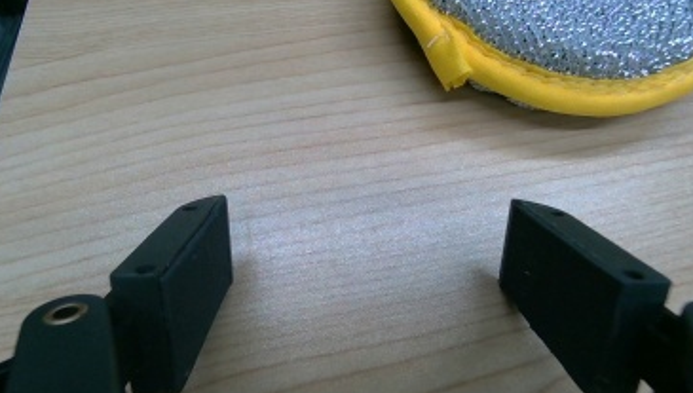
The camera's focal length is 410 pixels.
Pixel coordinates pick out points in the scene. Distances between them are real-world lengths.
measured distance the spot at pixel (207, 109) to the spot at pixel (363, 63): 0.06 meters
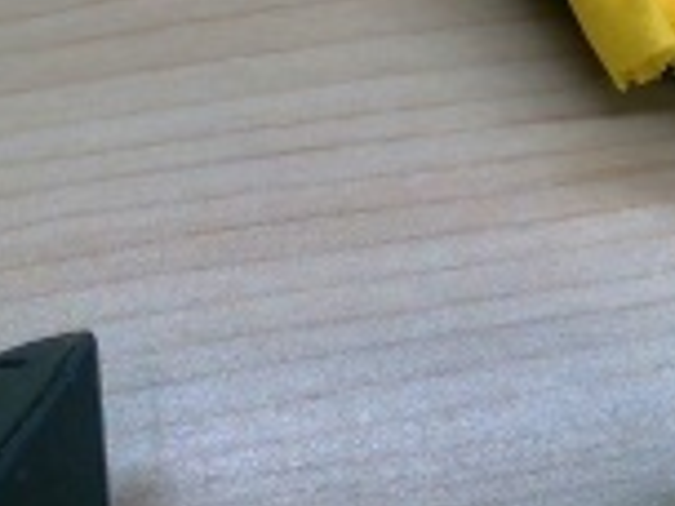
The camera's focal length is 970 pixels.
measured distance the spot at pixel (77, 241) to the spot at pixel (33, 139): 0.02 meters
